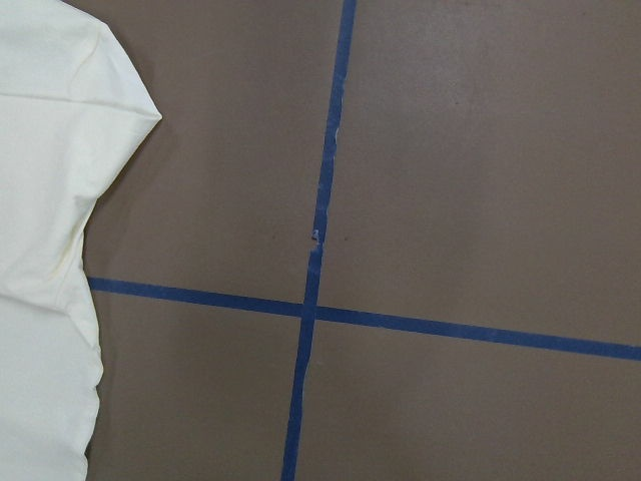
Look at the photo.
1. What is the distance between the camera and the spot at pixel (515, 263)? Tell me briefly.
The spot at pixel (515, 263) sits about 33.6 centimeters away.
2. Camera distance of the spot at pixel (257, 301)? Tell me briefly.
About 34.9 centimeters from the camera.
3. Please report the distance between the lens and the spot at pixel (48, 56). Tell me briefly.
Roughly 37.2 centimeters from the viewpoint.
4. Under 20 centimeters from the camera, the spot at pixel (382, 91)? Yes or no?
No
5. Does the spot at pixel (619, 265) fall at a range of less than 14 centimeters from the camera? Yes or no?
No
6. Give me the range from the camera to the spot at pixel (370, 185). Tell me briefly.
34.7 centimeters from the camera.
